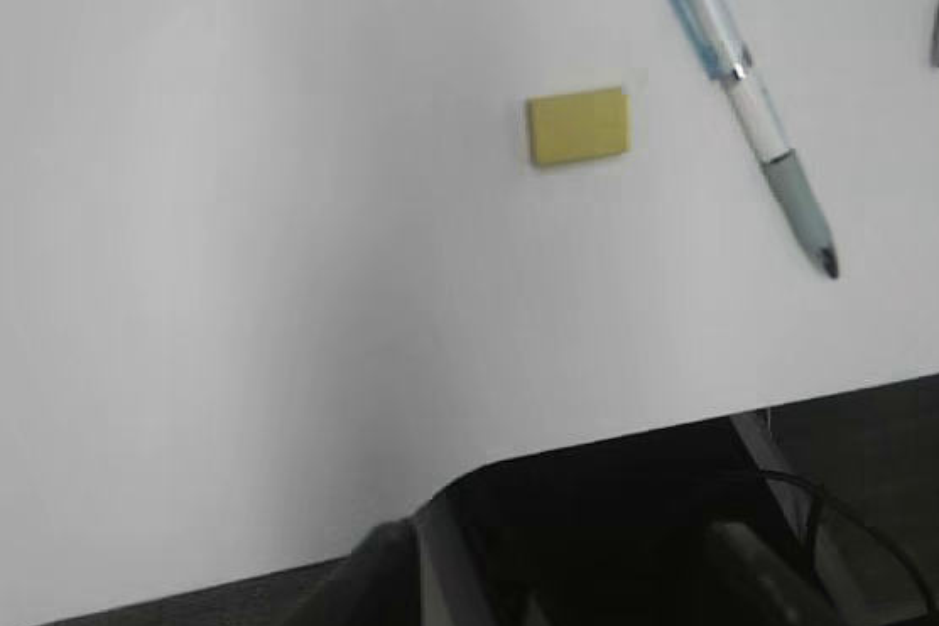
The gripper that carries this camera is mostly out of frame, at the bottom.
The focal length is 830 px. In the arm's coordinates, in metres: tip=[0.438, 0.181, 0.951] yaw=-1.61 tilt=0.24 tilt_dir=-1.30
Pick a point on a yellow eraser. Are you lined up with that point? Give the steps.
Yellow eraser: pixel (576, 125)
Going straight down, the gripper lands at: (432, 321)
Error right in the image ≈ 0.047 m
Error up in the image ≈ 0.065 m
Image right, in the arm's axes = (cos(yaw), sin(yaw)) = (cos(-1.61), sin(-1.61)) = (-0.039, -0.999)
Image up, in the arm's axes = (-sin(yaw), cos(yaw)) = (0.999, -0.039)
Move = error right * image right + error up * image up = 0.047 * (-0.039, -0.999) + 0.065 * (0.999, -0.039) = (0.063, -0.049) m
New position = tip + move = (0.438, 0.181) + (0.063, -0.049) = (0.501, 0.132) m
Length of the move = sqrt(0.063^2 + (-0.049)^2) = 0.080 m
Lined up (within 0.02 m)? 0.080 >= 0.02, so no
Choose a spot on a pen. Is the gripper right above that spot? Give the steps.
Pen: pixel (721, 54)
Going straight down, the gripper lands at: (432, 321)
Error right in the image ≈ 0.098 m
Error up in the image ≈ 0.087 m
Image right, in the arm's axes = (cos(yaw), sin(yaw)) = (cos(-1.61), sin(-1.61)) = (-0.039, -0.999)
Image up, in the arm's axes = (-sin(yaw), cos(yaw)) = (0.999, -0.039)
Move = error right * image right + error up * image up = 0.098 * (-0.039, -0.999) + 0.087 * (0.999, -0.039) = (0.083, -0.101) m
New position = tip + move = (0.438, 0.181) + (0.083, -0.101) = (0.521, 0.080) m
Length of the move = sqrt(0.083^2 + (-0.101)^2) = 0.131 m
Lined up (within 0.02 m)? 0.131 >= 0.02, so no
